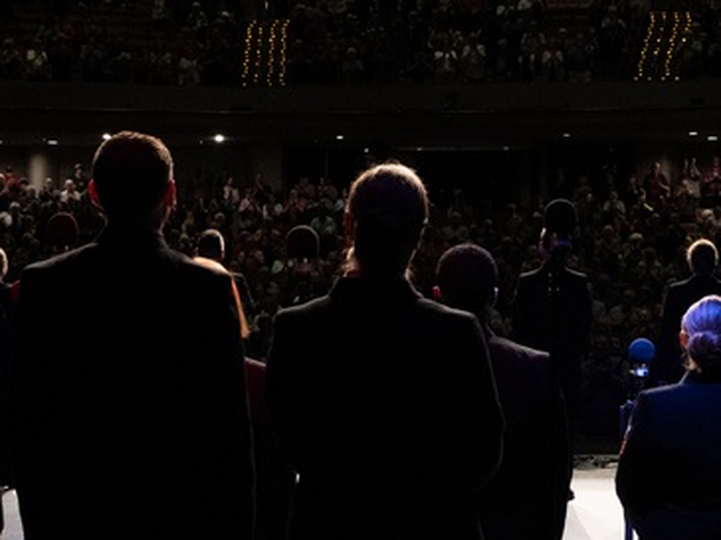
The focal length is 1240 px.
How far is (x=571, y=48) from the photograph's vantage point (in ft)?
62.3

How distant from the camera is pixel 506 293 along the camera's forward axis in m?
13.3

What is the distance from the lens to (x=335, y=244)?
14951 millimetres

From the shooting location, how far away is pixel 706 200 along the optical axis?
55.9 feet

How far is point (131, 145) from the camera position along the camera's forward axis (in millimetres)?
2485

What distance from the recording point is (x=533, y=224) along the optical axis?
15270 millimetres

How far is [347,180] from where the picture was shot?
21106 mm
